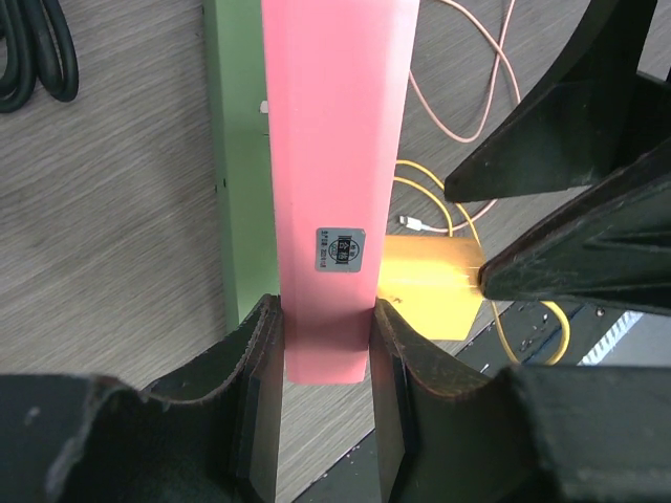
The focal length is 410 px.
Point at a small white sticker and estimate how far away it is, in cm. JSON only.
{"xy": [339, 245], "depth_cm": 11.2}
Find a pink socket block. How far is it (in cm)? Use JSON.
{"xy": [339, 55], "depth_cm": 8.0}
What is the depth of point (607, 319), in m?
0.438
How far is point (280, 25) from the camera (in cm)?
7.6
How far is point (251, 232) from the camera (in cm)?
24.1
